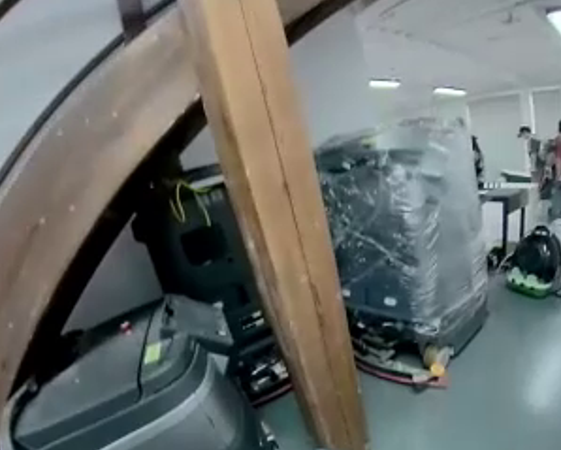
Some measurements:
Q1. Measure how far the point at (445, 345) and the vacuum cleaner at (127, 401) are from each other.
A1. 124.5 cm

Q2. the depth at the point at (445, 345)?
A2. 107.2 cm

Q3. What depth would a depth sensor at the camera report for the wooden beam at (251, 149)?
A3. 56.3 cm

